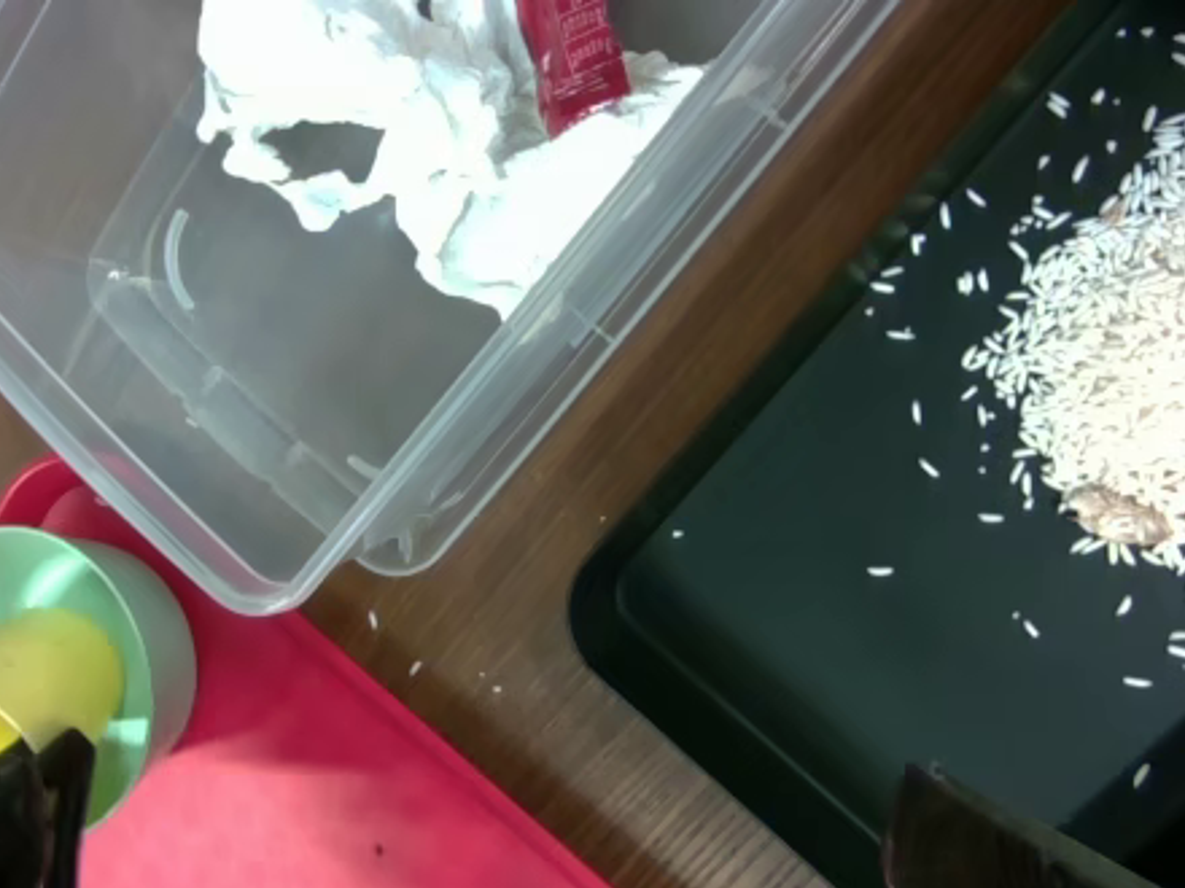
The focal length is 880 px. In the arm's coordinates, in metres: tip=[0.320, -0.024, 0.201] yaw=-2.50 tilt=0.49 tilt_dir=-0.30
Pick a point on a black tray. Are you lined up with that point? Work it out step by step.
Black tray: pixel (817, 674)
Going straight down, the gripper lands at: (655, 565)
Offset right in the picture: about 0.051 m
Offset up in the picture: about -0.033 m
Picture right, in the arm's axes = (cos(yaw), sin(yaw)) = (cos(-2.50), sin(-2.50)) = (-0.801, -0.598)
Picture up, in the arm's axes = (-sin(yaw), cos(yaw)) = (0.598, -0.801)
Move = offset right * picture right + offset up * picture up = 0.051 * (-0.801, -0.598) + (-0.033) * (0.598, -0.801) = (-0.061, -0.004) m
Target = tip + move = (0.320, -0.024) + (-0.061, -0.004) = (0.259, -0.028) m
Distance to move = sqrt((-0.061)^2 + (-0.004)^2) = 0.061 m
Lined up (within 0.02 m)? 0.061 >= 0.02, so no
